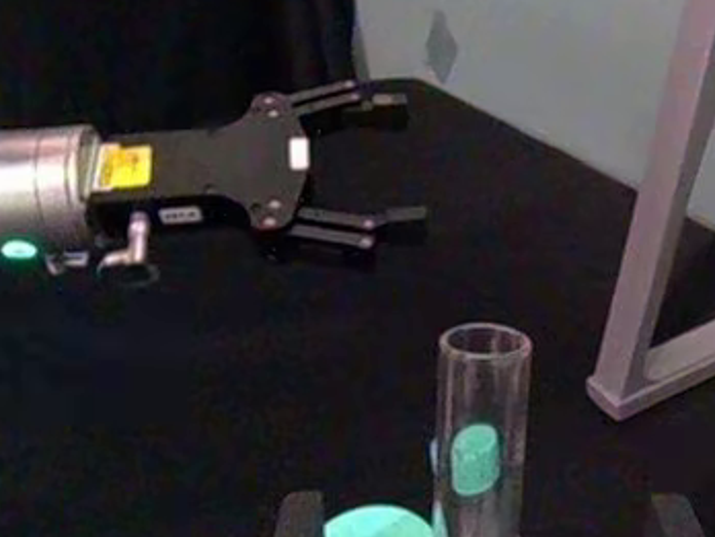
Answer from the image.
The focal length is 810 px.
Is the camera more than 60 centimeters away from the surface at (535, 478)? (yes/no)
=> no
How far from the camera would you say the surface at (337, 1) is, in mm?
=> 944 millimeters
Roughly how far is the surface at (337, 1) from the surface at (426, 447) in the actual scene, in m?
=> 0.688 meters
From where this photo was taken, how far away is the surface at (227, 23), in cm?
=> 94.4 centimeters
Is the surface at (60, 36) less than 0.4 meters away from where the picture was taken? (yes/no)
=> no
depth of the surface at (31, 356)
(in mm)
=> 490 millimeters
